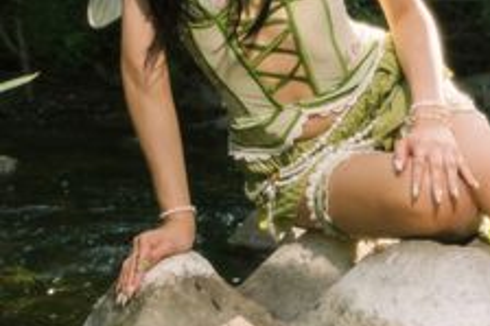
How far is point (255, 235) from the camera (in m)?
5.445
